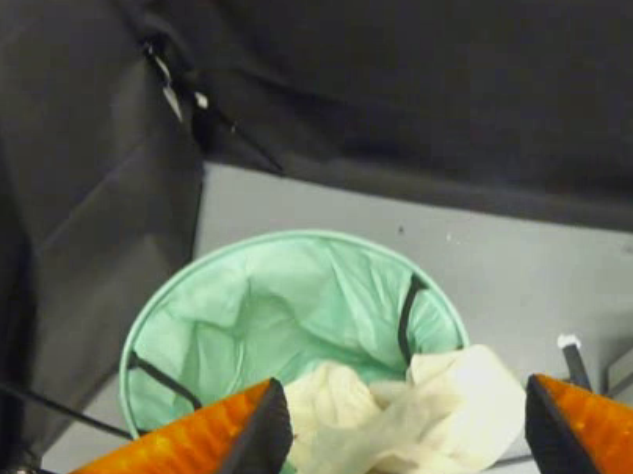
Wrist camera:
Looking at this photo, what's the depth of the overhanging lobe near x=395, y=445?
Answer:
The overhanging lobe near x=395, y=445 sits 44.8 centimetres from the camera.
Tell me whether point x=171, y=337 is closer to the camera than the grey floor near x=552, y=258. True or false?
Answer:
True
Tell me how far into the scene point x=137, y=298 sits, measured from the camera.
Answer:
The distance from the camera to point x=137, y=298 is 103.3 centimetres.
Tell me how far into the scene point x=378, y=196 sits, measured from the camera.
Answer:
The distance between the lens and point x=378, y=196 is 115.7 centimetres.
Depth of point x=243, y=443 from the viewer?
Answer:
The estimated depth of point x=243, y=443 from the camera is 11.9 centimetres.
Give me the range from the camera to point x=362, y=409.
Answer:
The distance between the camera and point x=362, y=409 comes out to 67.2 centimetres.
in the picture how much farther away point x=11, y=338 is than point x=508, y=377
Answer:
The difference in camera distance, point x=11, y=338 minus point x=508, y=377, is 35.7 centimetres.
